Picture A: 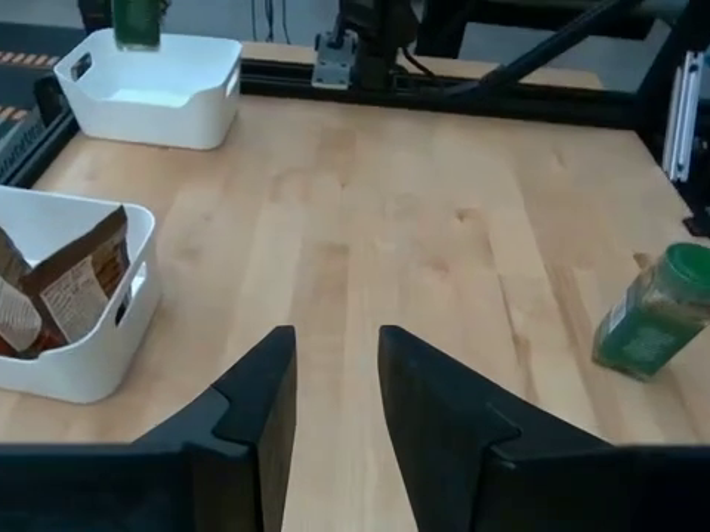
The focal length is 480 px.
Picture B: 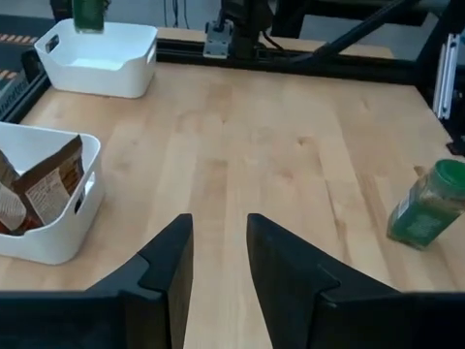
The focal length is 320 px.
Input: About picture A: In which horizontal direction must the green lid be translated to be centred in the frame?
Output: Left.
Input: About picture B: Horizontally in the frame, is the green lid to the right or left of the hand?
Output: Right.
